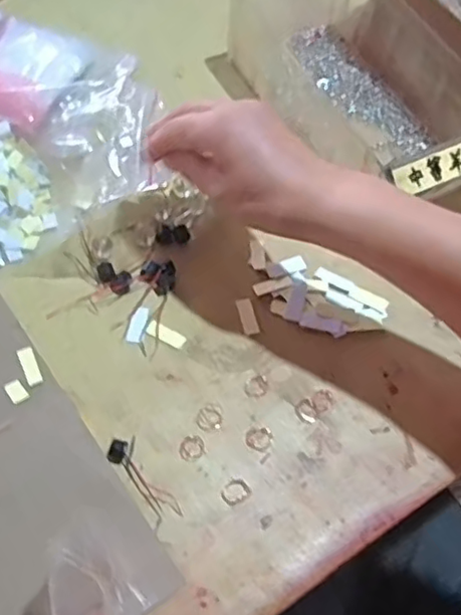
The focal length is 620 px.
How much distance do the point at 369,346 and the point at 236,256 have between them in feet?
0.381

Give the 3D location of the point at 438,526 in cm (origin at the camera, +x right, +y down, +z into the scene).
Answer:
(20.1, 21.2, 60.1)

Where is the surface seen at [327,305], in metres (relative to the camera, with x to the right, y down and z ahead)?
(0.069, 0.000, 0.447)

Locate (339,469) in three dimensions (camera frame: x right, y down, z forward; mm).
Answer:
(68, 101, 385)

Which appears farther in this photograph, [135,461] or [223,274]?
[223,274]

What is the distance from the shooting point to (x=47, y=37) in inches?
21.04

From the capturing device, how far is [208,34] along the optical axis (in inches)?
23.64

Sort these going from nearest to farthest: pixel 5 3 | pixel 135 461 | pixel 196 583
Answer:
pixel 196 583 < pixel 135 461 < pixel 5 3

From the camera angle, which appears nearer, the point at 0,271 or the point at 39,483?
the point at 39,483

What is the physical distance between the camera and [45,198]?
0.472m

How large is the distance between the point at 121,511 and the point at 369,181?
9.36 inches

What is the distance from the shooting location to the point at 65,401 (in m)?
0.391

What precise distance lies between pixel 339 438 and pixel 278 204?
0.153 meters

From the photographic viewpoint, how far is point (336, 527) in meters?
0.362

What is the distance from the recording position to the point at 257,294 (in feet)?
1.479

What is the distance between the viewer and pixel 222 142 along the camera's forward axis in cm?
36.6

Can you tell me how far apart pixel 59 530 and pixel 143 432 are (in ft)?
0.249

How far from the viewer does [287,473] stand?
1.250ft

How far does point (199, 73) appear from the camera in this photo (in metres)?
0.574

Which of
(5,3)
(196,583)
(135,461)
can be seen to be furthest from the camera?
(5,3)

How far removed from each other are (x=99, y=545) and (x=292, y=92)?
36.2 centimetres

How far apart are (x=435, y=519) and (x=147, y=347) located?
14.35 inches
